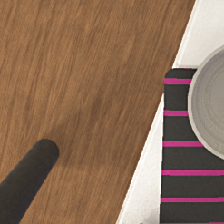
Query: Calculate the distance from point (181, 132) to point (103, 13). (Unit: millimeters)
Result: 801 mm
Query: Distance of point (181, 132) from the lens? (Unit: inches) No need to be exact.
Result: 13 in
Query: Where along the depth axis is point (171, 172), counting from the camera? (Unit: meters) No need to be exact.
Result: 0.33 m
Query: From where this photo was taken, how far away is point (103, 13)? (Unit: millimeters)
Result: 1056 mm
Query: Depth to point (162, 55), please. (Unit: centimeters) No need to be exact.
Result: 107 cm
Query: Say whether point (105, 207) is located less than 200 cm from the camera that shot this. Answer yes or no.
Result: Yes
